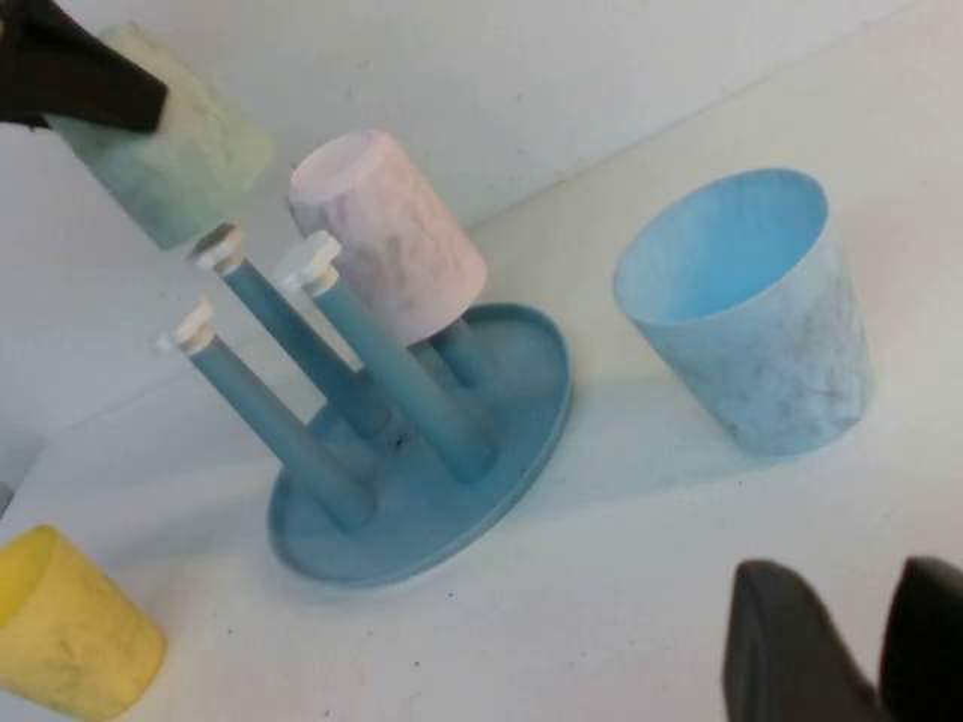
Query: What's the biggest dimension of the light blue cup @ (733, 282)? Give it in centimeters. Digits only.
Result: 10.9
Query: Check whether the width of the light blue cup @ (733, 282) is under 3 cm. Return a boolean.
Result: false
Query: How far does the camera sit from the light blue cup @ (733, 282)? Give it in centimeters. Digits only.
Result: 37.6
